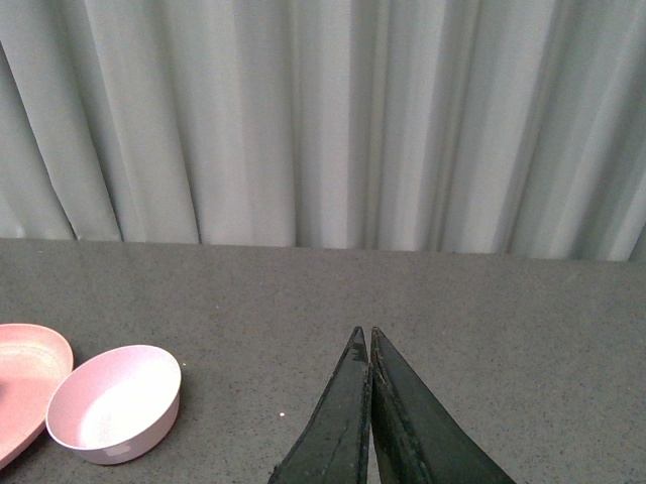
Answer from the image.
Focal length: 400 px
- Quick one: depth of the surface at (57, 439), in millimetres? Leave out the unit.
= 355
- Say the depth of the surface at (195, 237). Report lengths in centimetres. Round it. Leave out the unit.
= 74
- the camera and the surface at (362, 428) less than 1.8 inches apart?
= no
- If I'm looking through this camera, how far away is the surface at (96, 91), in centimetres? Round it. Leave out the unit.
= 61
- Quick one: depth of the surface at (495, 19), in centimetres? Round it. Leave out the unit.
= 55
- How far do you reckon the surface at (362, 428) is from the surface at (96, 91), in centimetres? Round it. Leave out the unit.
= 70
